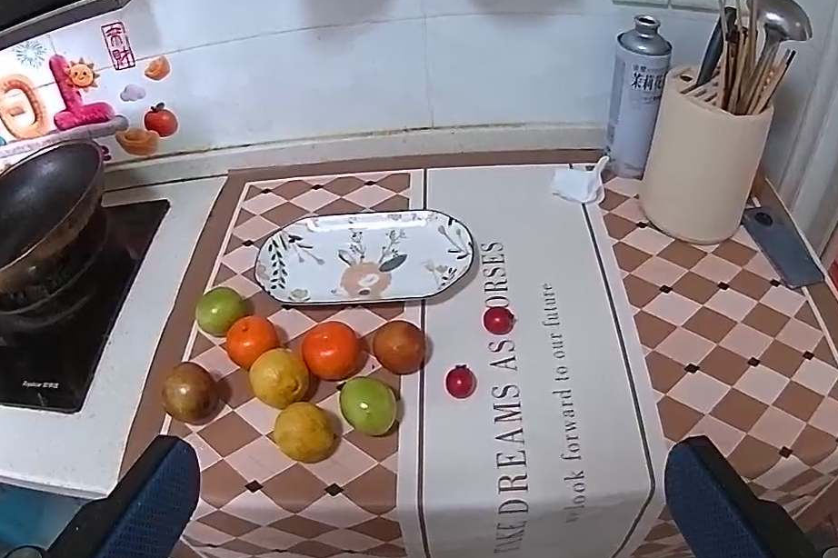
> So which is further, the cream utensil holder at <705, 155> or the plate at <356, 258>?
the plate
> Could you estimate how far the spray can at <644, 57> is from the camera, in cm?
67.7 centimeters
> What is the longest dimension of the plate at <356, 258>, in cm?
28.2 centimeters
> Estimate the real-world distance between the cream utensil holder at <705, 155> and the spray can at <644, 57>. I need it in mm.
166 millimeters
